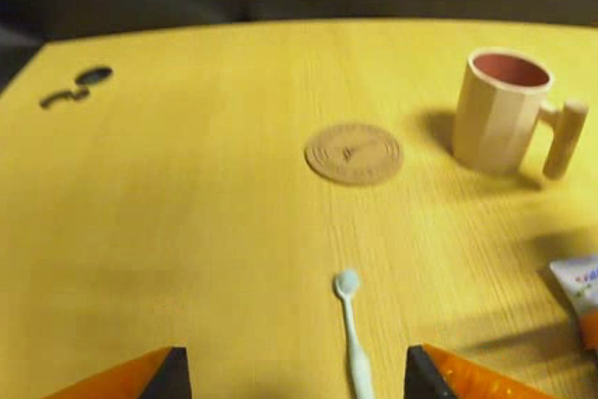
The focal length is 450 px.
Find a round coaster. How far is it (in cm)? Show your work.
Position in the image: (352, 151)
Edge pixels: (306, 154), (402, 154)
Size in pixels = 402 − 306 = 96 px
True size ≈ 9.3 cm
Depth = focal length × true size / size in pixels = 450 × 9.3 / 96 = 43.6 cm
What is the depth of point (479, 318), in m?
0.278
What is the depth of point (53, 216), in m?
0.359
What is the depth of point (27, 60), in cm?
63.1
